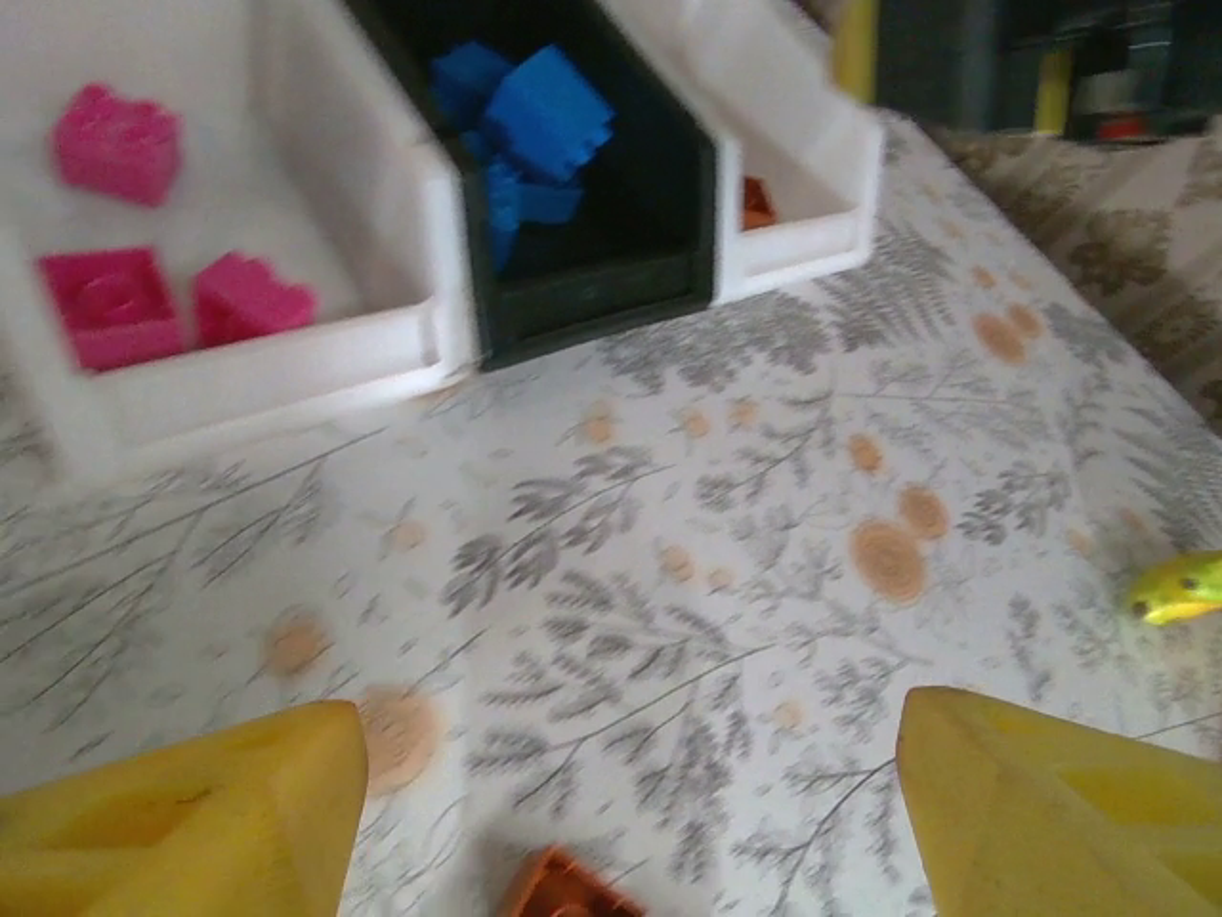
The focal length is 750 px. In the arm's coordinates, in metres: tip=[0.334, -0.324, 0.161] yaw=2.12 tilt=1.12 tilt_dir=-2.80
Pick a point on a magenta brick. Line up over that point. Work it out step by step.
Magenta brick: pixel (117, 144)
Going straight down, the gripper lands at: (428, 869)
Offset right in the picture ≈ -0.143 m
Offset up in the picture ≈ 0.209 m
Picture right, in the arm's axes = (cos(yaw), sin(yaw)) = (cos(2.12), sin(2.12)) = (-0.522, 0.853)
Picture up, in the arm's axes = (-sin(yaw), cos(yaw)) = (-0.853, -0.522)
Move = offset right × picture right + offset up × picture up = -0.143 × (-0.522, 0.853) + 0.209 × (-0.853, -0.522) = (-0.104, -0.231) m
New position = tip + move = (0.334, -0.324) + (-0.104, -0.231) = (0.230, -0.555) m
Length of the move = √((-0.104)² + (-0.231)²) = 0.253 m
Lined up before the move (within 0.02 m)? 0.253 ≥ 0.02, so no
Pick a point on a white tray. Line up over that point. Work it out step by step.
White tray: pixel (316, 172)
Going straight down, the gripper lands at: (428, 869)
Offset right in the picture ≈ -0.081 m
Offset up in the picture ≈ 0.221 m
Picture right, in the arm's axes = (cos(yaw), sin(yaw)) = (cos(2.12), sin(2.12)) = (-0.522, 0.853)
Picture up, in the arm's axes = (-sin(yaw), cos(yaw)) = (-0.853, -0.522)
Move = offset right × picture right + offset up × picture up = -0.081 × (-0.522, 0.853) + 0.221 × (-0.853, -0.522) = (-0.146, -0.184) m
New position = tip + move = (0.334, -0.324) + (-0.146, -0.184) = (0.188, -0.508) m
Length of the move = √((-0.146)² + (-0.184)²) = 0.235 m
Lined up before the move (within 0.02 m)? 0.235 ≥ 0.02, so no
